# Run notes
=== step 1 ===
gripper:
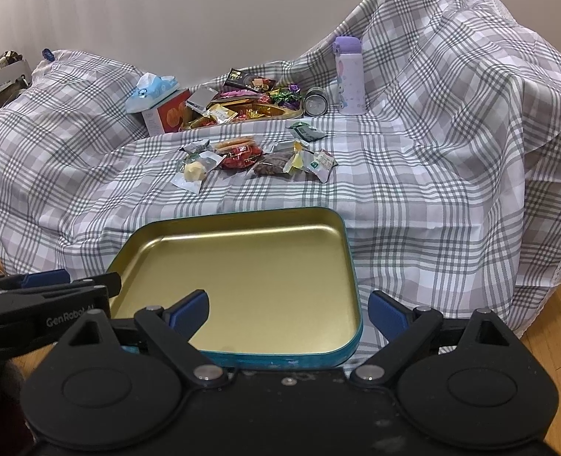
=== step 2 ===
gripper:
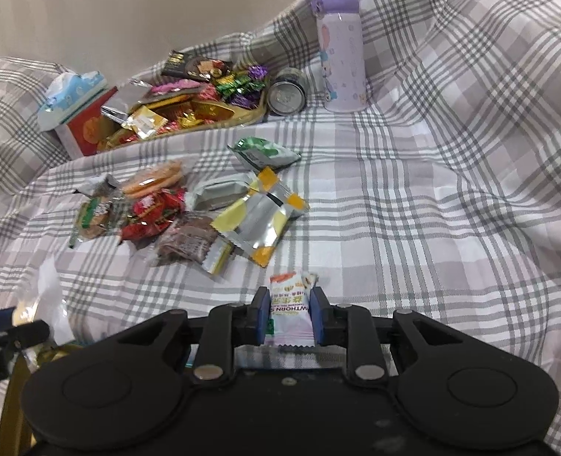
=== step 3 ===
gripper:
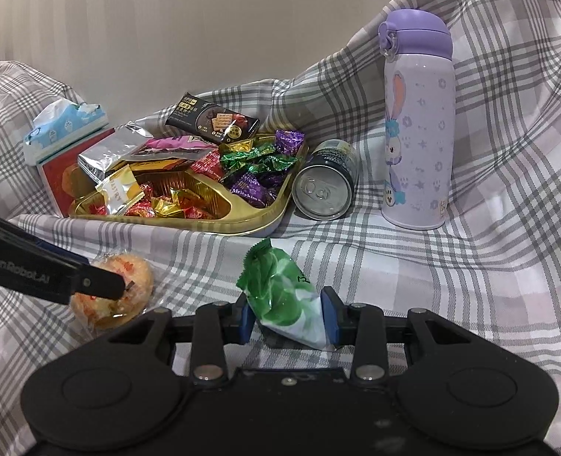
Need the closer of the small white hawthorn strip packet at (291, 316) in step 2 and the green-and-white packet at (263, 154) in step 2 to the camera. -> small white hawthorn strip packet
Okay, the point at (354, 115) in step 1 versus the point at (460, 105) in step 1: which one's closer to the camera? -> point at (460, 105) in step 1
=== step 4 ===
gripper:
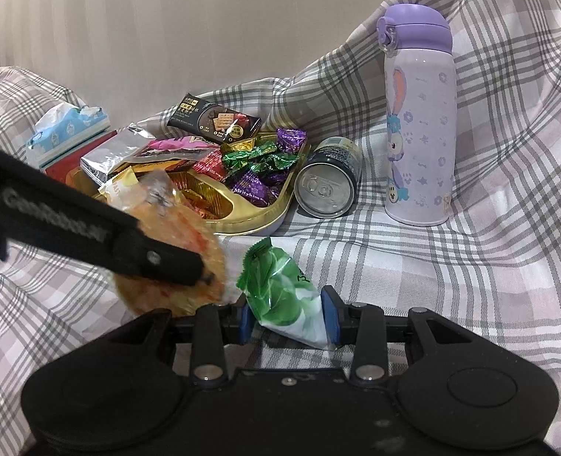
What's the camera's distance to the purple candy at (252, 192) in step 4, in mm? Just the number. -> 240
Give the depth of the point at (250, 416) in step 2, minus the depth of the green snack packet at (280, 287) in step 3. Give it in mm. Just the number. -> -85
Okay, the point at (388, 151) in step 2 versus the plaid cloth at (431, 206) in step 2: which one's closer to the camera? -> plaid cloth at (431, 206) in step 2
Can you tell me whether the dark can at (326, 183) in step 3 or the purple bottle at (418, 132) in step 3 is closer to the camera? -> purple bottle
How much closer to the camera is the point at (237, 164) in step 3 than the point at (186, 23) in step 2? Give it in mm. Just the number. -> 131
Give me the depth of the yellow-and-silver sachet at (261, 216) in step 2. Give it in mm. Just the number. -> 220
